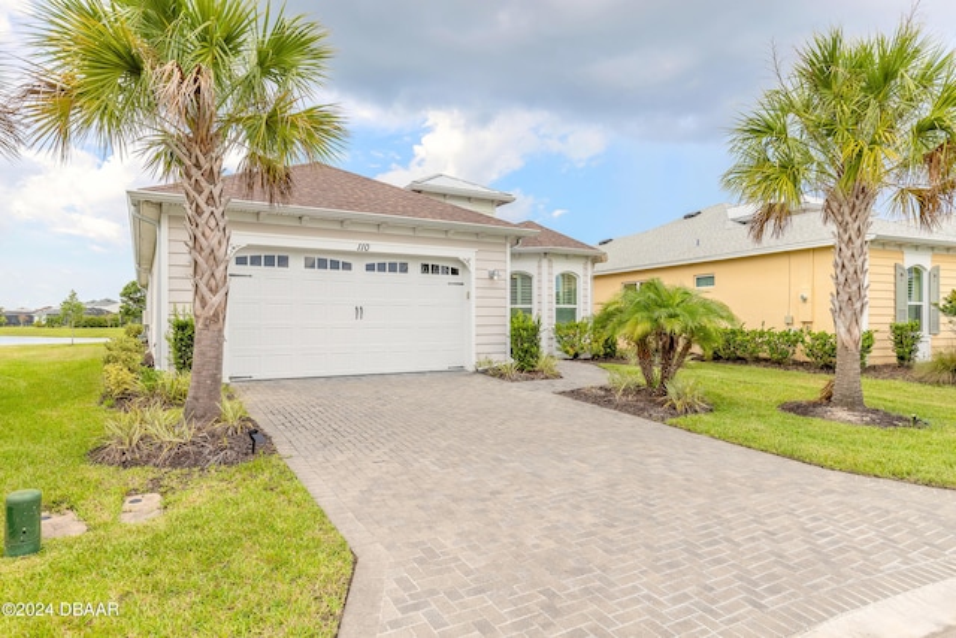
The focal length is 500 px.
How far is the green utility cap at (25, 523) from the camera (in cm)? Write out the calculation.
Opposite edges: (23, 489), (22, 556)
Actual span ≈ 39.3 cm
Span in the image = √((23 − 22)² + (556 − 489)²) = 67 px
Depth = focal length × actual span ÷ span in the image = 500 × 39.3 ÷ 67 = 293.3 cm
